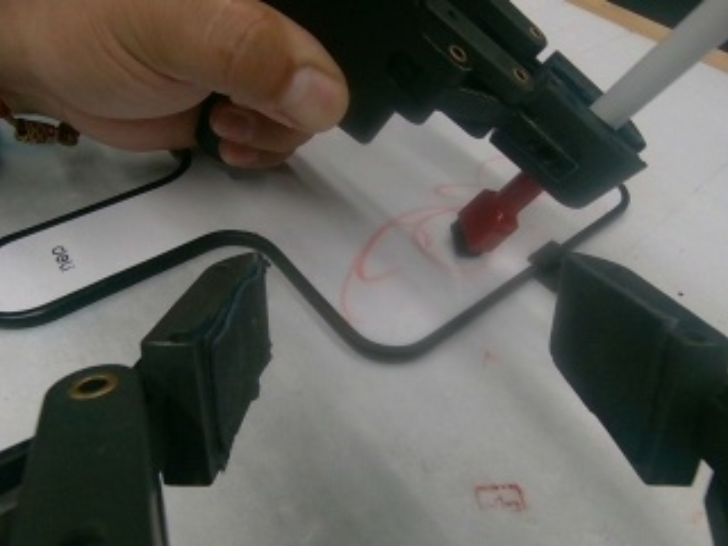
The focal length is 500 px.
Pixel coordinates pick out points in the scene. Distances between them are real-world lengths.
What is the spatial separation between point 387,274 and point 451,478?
7.5cm

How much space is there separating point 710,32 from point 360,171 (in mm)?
135

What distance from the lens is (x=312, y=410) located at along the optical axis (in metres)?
0.149

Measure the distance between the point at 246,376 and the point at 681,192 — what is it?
9.54 inches

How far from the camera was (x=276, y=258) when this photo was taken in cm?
18.4

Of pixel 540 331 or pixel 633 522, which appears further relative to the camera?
pixel 540 331

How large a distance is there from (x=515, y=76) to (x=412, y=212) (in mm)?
86

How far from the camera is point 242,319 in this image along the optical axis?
0.085 meters

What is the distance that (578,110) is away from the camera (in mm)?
133

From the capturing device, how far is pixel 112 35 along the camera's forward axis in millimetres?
128

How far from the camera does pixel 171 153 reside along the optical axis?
0.222 m

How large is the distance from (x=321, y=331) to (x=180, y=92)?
85 millimetres

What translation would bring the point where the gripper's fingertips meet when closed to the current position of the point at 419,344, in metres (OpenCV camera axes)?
(0.008, 0.017, 0.053)

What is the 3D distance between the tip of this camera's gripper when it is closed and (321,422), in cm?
5.6

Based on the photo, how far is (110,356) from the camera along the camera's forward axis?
0.507ft

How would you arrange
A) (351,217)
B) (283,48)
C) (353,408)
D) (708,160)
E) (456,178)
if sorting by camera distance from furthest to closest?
(708,160) > (456,178) > (351,217) > (353,408) > (283,48)

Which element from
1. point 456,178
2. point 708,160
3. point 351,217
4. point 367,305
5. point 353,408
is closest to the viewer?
point 353,408

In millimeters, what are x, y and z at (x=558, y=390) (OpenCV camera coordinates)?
(64, 39, 161)

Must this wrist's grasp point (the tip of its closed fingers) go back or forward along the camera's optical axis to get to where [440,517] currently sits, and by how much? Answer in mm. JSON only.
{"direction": "forward", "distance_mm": 20}

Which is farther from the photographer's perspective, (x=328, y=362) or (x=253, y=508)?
(x=328, y=362)

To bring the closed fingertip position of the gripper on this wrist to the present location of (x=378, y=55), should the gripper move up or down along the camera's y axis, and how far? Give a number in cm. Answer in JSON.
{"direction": "up", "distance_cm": 6.0}

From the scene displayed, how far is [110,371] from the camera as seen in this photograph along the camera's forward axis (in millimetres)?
71

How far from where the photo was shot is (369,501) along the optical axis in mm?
133

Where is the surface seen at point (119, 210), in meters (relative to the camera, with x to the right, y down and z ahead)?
(-0.094, -0.024, 0.192)

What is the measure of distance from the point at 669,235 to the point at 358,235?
142 millimetres

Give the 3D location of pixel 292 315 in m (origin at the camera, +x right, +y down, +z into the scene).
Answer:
(-0.025, 0.014, 0.171)

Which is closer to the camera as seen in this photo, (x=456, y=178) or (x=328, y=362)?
(x=328, y=362)
